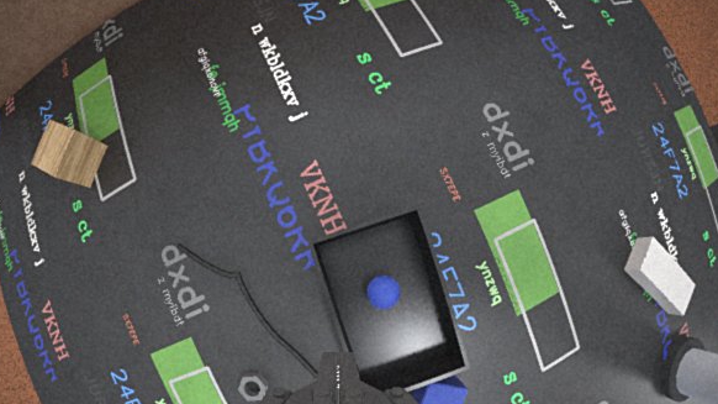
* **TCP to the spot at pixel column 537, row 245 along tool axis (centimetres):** 20.6
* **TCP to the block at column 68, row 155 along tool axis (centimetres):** 19.7
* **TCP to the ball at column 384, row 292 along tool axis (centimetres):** 16.5
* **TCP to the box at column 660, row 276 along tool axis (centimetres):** 15.9
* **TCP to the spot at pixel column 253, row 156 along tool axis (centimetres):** 24.5
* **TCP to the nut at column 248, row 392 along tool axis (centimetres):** 15.8
